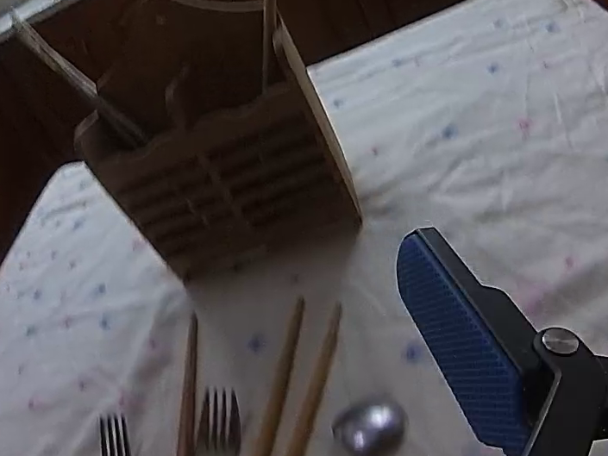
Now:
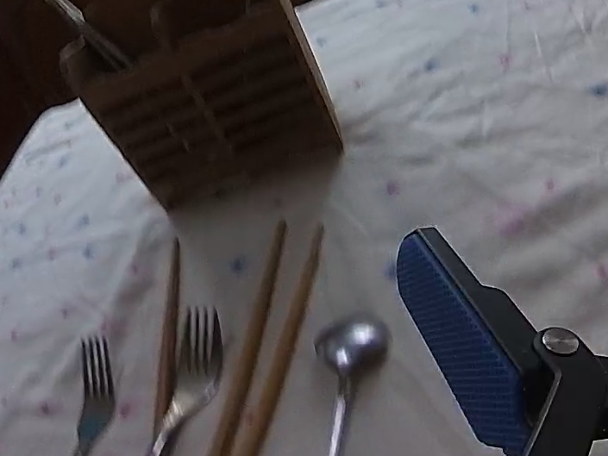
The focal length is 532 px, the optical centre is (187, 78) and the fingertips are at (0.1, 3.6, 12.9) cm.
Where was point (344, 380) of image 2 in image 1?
out of view
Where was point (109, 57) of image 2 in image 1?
[124, 131]
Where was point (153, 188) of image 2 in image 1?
[171, 262]
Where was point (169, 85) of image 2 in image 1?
[186, 165]
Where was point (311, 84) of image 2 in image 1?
[329, 158]
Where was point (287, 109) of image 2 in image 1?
[304, 187]
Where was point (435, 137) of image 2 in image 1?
[454, 210]
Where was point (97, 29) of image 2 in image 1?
[110, 102]
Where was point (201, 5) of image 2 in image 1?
[217, 85]
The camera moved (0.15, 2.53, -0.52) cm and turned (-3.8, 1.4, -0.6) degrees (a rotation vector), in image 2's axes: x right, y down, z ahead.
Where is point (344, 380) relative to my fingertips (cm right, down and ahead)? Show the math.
Match in image 1: out of view, so can't triangulate
Depth by eye ≈ 19.1 cm
Right of the camera ≈ 6.6 cm
Down from the camera ≈ 12.7 cm
From the fingertips = (right, down, depth) - fingertips = (6.6, 12.7, 19.1) - (0.1, 3.6, 12.9) = (6.5, 9.1, 6.2) cm
Between the fingers? no
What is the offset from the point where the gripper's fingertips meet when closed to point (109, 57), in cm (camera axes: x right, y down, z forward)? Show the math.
Match in image 1: (124, 131)
Lens distortion: small
Corrected for the turn = (124, 131) rotated by (3.8, -1.4, 0.6) degrees = (111, 95)
Shift in y = 95 - 57 = 38 px
Pixels from centre = 95 - 78 = 17 px
Depth = (focal length * move down - pixels from centre * move ahead) / shift = (532 * 2.53 - 17 * (-0.52)) / 38 = (1345.96 - (-8.84)) / 38 = 1354.8 / 38 = 35.7 cm
Right of the camera = (x - centre x) * depth / focal length = (109 - 187) * 35.7 / 532 = -5.2 cm
Down from the camera = (y - centre y) * depth / focal length = (57 - 78) * 35.7 / 532 = -1.4 cm
From the fingertips = (right, down, depth) - fingertips = (-5.2, -1.4, 35.7) - (0.1, 3.6, 12.9) = (-5.3, -5.0, 22.8) cm
Between the fingers? no
